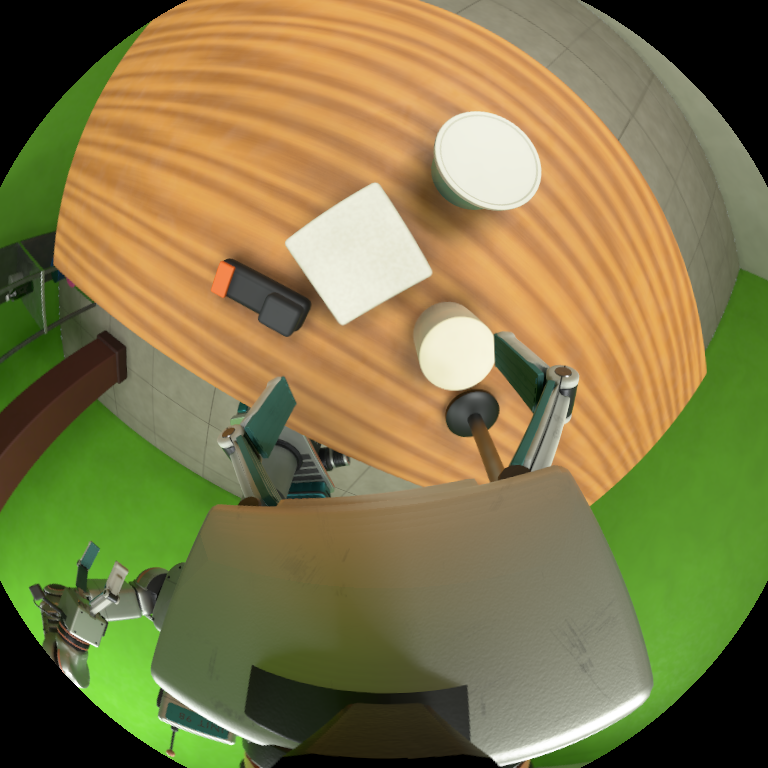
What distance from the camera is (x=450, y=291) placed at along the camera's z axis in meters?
0.35

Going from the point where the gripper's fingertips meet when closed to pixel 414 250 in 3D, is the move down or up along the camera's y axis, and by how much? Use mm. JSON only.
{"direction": "up", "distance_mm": 128}

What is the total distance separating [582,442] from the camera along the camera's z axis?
505 mm

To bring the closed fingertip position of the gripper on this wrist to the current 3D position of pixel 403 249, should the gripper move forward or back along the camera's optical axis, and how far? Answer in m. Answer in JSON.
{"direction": "forward", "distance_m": 0.070}

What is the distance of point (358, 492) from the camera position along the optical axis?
1.95m

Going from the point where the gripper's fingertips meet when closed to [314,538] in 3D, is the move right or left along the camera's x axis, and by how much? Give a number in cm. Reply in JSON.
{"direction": "left", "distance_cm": 1.8}

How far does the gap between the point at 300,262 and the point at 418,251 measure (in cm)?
12.5

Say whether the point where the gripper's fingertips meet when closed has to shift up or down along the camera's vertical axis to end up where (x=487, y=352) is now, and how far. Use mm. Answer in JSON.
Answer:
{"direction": "up", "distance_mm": 29}

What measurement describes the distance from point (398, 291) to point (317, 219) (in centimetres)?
11.7

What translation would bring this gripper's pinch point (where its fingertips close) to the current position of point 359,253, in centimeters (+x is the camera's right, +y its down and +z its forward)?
(-2.8, -12.5, 7.3)

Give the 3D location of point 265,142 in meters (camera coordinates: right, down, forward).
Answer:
(-0.169, -0.345, 0.229)

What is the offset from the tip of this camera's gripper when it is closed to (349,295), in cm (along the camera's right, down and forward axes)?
(-4.0, -8.6, 9.6)

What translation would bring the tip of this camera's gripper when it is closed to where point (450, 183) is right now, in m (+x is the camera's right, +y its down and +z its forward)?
(0.064, -0.193, 0.031)

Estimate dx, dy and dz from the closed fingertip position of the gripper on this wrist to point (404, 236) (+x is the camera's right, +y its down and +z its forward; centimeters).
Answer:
(1.8, -14.0, 6.3)

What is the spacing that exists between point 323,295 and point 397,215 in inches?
4.59

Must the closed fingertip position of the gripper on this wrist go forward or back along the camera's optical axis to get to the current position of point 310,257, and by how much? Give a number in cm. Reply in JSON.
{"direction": "forward", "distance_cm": 7.4}

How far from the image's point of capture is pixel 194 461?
74.03 inches

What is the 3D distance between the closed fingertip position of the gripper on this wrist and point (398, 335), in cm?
22.2

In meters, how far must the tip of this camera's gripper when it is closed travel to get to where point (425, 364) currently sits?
0.15

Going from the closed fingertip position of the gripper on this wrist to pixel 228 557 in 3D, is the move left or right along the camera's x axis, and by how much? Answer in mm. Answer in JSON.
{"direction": "left", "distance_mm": 39}
